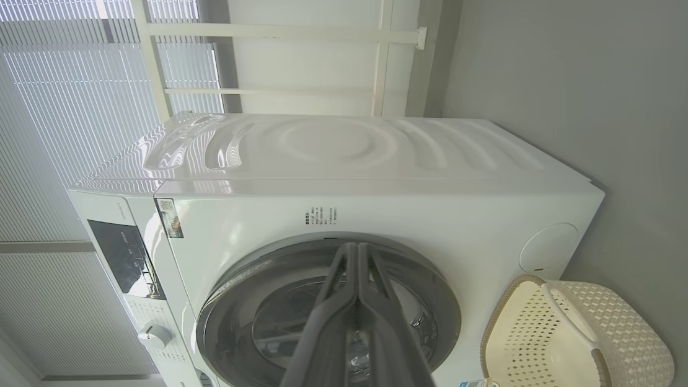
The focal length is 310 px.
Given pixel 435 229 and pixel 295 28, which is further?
pixel 295 28

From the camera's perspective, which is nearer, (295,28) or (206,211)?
(206,211)

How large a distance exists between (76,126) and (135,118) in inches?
11.51

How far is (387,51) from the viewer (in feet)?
4.153

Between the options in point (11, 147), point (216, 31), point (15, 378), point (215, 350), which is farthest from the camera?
point (15, 378)

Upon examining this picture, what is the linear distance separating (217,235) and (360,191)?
222mm

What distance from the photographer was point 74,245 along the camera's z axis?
1670mm

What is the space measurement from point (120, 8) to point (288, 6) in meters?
0.690

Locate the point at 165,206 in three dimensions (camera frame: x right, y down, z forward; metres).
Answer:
(-0.250, 0.019, 0.426)

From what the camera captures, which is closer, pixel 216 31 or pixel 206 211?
pixel 206 211

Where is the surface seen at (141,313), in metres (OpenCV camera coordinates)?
(-0.370, 0.217, 0.531)

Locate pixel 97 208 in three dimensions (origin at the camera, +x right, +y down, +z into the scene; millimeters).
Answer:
(-359, 21, 438)

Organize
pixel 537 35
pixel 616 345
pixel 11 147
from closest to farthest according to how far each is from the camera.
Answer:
pixel 616 345, pixel 537 35, pixel 11 147

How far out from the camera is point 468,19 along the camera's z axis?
3.372ft

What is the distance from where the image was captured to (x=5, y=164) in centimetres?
148.9

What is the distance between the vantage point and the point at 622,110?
484 mm

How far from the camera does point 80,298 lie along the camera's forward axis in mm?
1794

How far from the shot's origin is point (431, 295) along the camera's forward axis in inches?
19.46

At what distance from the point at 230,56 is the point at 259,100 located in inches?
7.86

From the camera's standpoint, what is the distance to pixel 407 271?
468mm

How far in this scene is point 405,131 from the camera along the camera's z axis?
74.9 cm

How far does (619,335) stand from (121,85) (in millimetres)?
1822

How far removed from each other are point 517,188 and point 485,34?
0.645m
